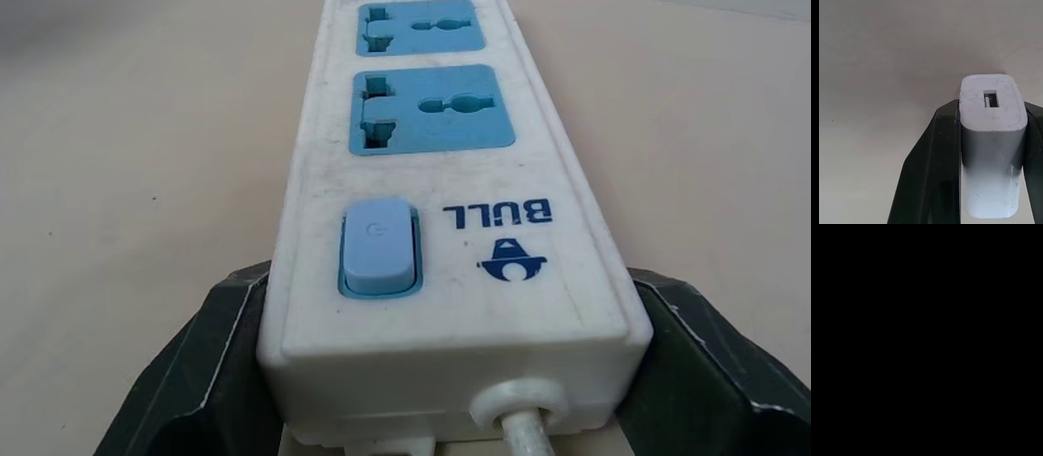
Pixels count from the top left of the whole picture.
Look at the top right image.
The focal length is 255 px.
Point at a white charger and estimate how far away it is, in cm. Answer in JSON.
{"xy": [992, 150], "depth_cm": 8.0}
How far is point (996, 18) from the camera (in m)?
0.091
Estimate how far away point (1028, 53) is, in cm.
9.9
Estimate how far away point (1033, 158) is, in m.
0.075
